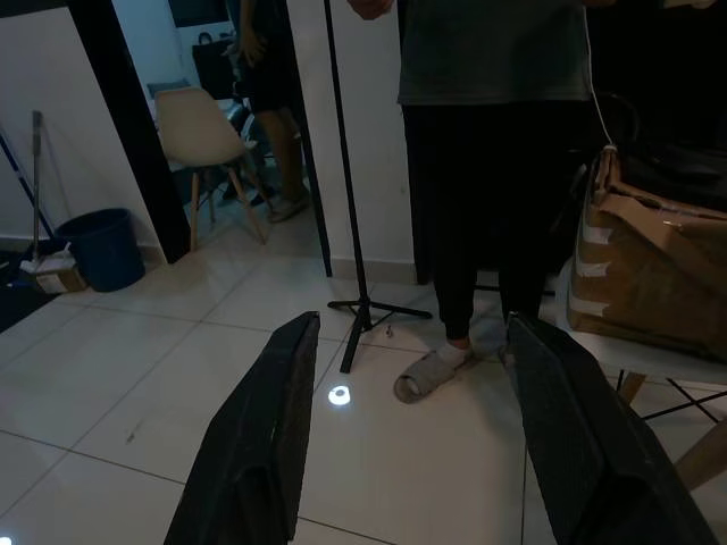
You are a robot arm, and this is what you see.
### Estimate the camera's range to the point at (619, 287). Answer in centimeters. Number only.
65.0

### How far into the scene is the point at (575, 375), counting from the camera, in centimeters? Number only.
7.9

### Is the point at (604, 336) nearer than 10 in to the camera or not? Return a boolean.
False

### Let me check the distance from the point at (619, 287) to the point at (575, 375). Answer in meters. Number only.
0.654

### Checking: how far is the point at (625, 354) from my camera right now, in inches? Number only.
26.9

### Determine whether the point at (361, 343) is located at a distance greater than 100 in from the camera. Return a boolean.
False

